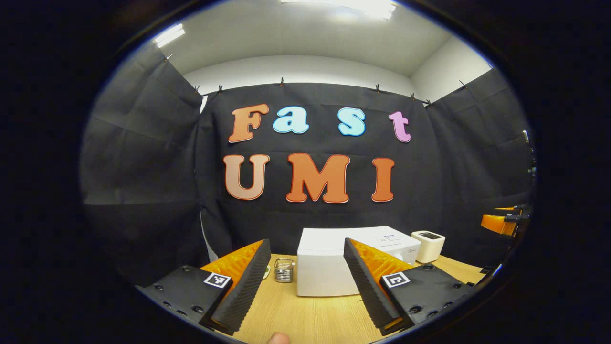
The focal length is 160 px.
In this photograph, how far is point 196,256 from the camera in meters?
0.669

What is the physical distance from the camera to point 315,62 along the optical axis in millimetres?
1043

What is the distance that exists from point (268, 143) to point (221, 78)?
0.981 meters

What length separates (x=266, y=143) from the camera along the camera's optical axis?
898mm

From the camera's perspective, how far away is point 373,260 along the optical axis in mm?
93

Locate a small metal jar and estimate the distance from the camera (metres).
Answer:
[284, 270], 0.508 metres

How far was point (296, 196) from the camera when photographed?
85.2 cm

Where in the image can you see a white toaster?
(428, 246)

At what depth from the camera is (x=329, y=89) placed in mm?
981

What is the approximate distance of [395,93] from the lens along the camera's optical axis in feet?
3.368

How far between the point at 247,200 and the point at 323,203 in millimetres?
453

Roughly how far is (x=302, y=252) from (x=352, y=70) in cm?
154.5

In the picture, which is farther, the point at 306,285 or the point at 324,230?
the point at 324,230

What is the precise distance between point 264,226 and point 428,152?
1.300 m

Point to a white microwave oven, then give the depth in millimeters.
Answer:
(329,267), 353 millimeters

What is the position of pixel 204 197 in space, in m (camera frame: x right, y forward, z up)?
(-0.658, 0.832, -0.170)

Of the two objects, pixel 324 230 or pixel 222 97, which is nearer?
pixel 324 230

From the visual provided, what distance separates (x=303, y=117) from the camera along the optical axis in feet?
3.096

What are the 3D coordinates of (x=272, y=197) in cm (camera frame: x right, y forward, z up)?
(-18.5, 85.0, -14.5)

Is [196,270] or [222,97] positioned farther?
[222,97]
